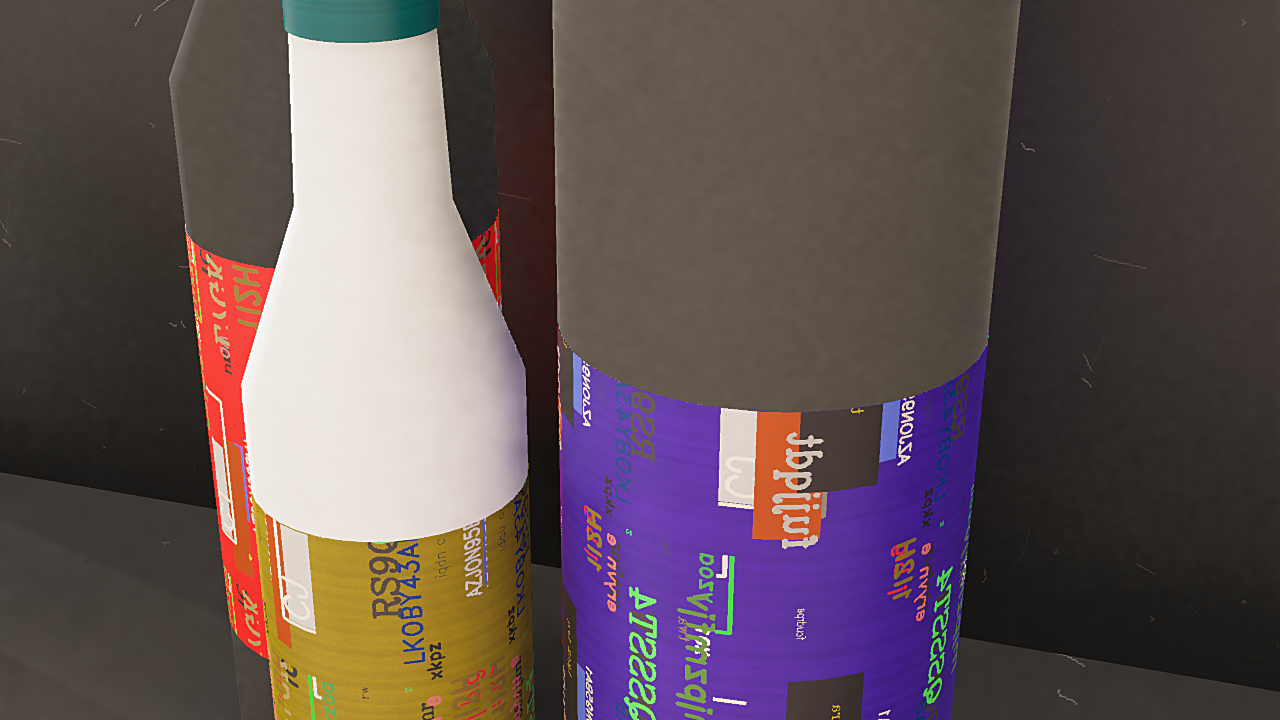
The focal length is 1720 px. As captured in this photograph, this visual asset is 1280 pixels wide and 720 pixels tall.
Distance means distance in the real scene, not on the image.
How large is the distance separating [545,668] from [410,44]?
0.773ft

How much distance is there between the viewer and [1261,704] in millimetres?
493

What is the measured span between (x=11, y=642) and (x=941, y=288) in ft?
1.092

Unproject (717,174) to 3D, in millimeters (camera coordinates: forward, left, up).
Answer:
(297, -13, 32)

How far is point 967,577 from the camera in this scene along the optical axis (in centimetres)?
51.4

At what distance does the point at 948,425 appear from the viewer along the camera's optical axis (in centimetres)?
33.1

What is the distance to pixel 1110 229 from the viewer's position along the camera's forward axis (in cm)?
45.8

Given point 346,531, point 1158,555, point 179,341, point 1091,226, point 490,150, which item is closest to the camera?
point 346,531

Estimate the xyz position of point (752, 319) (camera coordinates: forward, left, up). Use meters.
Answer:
(0.307, -0.020, 0.007)

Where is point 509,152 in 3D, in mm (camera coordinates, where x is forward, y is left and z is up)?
(503, 38, 61)

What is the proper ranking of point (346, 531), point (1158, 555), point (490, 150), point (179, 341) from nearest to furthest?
1. point (346, 531)
2. point (490, 150)
3. point (1158, 555)
4. point (179, 341)

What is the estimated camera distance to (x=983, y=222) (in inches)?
12.59

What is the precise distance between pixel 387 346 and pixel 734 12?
0.101 metres

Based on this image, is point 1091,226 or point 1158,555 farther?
point 1158,555

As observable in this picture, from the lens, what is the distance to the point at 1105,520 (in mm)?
493

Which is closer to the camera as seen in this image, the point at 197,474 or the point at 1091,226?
the point at 1091,226

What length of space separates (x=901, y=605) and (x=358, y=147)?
0.456ft

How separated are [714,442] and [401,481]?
2.65 inches

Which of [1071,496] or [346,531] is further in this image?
[1071,496]

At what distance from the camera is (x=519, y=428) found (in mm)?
364

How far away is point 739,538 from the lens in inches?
12.84

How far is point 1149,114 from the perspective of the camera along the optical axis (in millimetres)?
443

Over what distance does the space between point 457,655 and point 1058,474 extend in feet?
0.670
